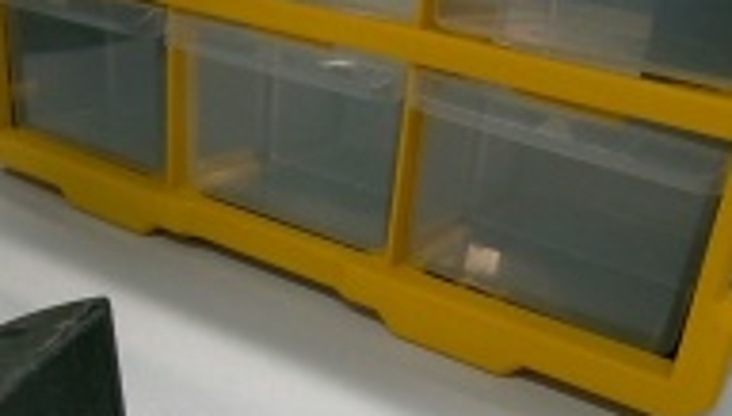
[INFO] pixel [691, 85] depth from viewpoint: 25.8 cm
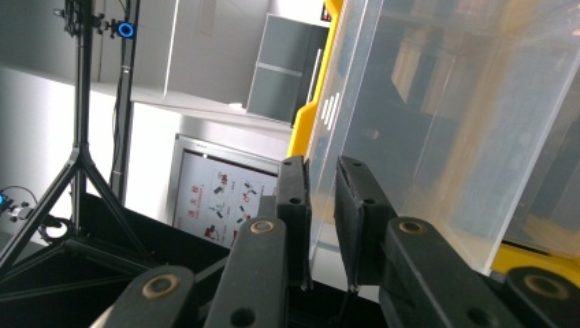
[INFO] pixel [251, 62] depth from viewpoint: 296.9 cm
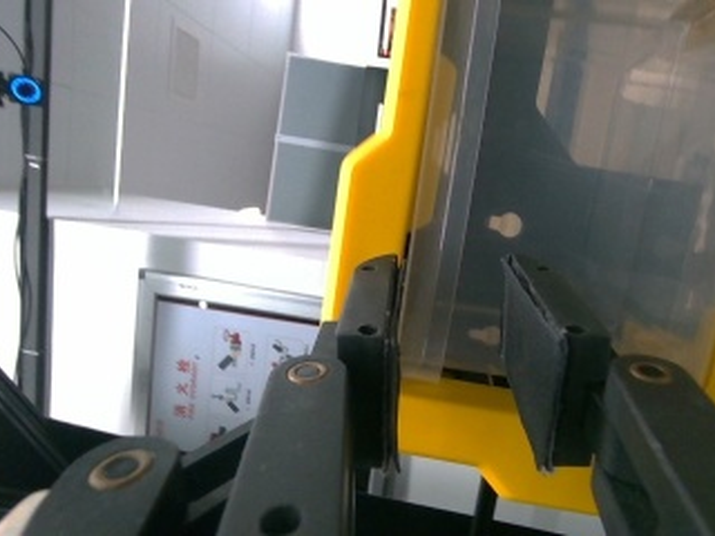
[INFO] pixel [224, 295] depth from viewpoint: 137.4 cm
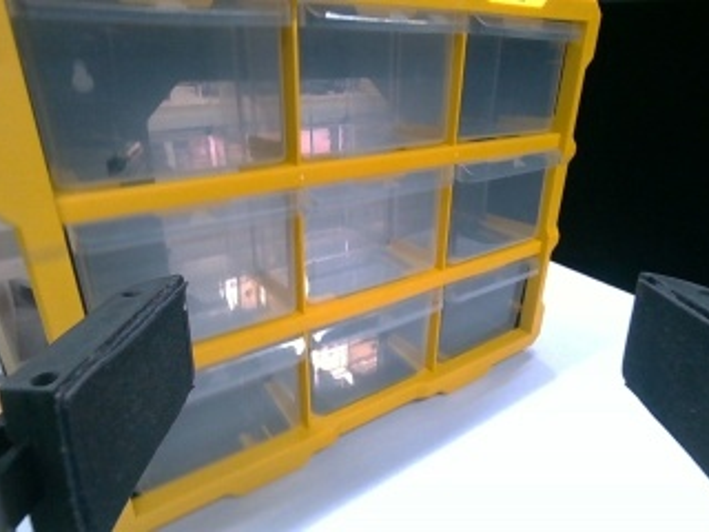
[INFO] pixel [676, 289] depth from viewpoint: 8.6 cm
